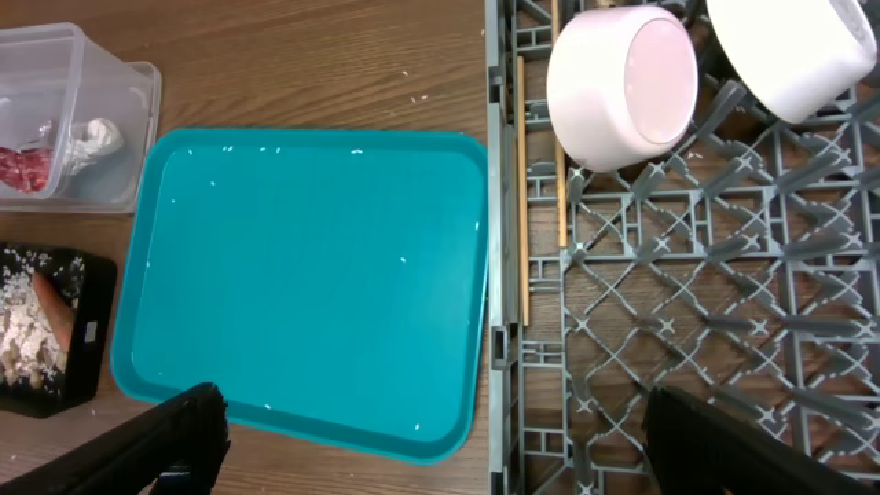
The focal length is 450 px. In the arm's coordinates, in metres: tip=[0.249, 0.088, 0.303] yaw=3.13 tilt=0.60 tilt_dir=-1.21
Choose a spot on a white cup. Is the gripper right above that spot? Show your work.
White cup: at (622, 73)
Going straight down, the gripper lands at: (519, 328)
Error right in the image ≈ 0.072 m
Error up in the image ≈ 0.164 m
Image right, in the arm's axes = (cos(yaw), sin(yaw)) = (cos(3.13), sin(3.13)) = (-1.000, 0.012)
Image up, in the arm's axes = (-sin(yaw), cos(yaw)) = (-0.012, -1.000)
Move = error right × image right + error up × image up = 0.072 × (-1.000, 0.012) + 0.164 × (-0.012, -1.000) = (-0.074, -0.163) m
Goal = tip + move = (0.249, 0.088) + (-0.074, -0.163) = (0.175, -0.075) m
Distance to move = √((-0.074)² + (-0.163)²) = 0.179 m
Lined up (within 0.02 m)? 0.179 ≥ 0.02, so no
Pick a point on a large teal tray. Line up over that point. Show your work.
Large teal tray: at (304, 288)
Going straight down, the gripper lands at: (519, 328)
Error right in the image ≈ -0.217 m
Error up in the image ≈ 0.034 m
Image right, in the arm's axes = (cos(yaw), sin(yaw)) = (cos(3.13), sin(3.13)) = (-1.000, 0.012)
Image up, in the arm's axes = (-sin(yaw), cos(yaw)) = (-0.012, -1.000)
Move = error right × image right + error up × image up = -0.217 × (-1.000, 0.012) + 0.034 × (-0.012, -1.000) = (0.217, -0.037) m
Goal = tip + move = (0.249, 0.088) + (0.217, -0.037) = (0.466, 0.051) m
Distance to move = √(0.217² + (-0.037)²) = 0.220 m
Lined up already (within 0.02 m)? 0.220 ≥ 0.02, so no
